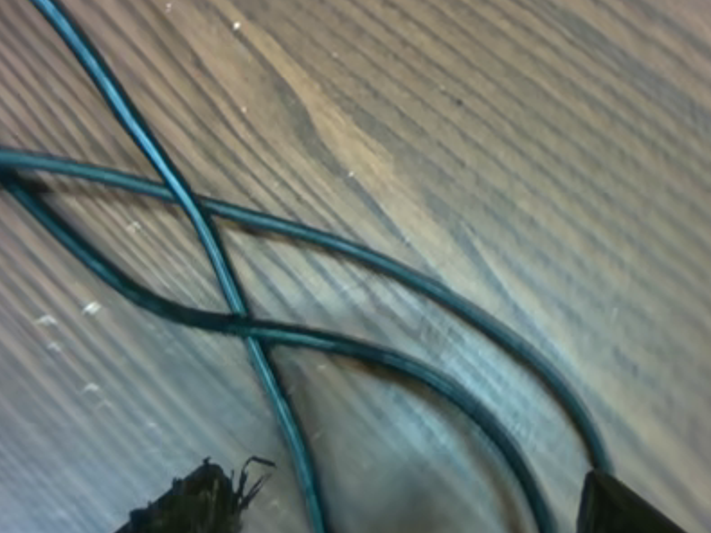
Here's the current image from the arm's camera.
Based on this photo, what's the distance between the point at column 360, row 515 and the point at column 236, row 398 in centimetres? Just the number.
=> 4.3
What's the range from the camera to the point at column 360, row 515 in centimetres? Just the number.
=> 14.5
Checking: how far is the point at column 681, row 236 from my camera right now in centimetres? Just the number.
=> 16.6
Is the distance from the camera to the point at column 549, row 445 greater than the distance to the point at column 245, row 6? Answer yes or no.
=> No
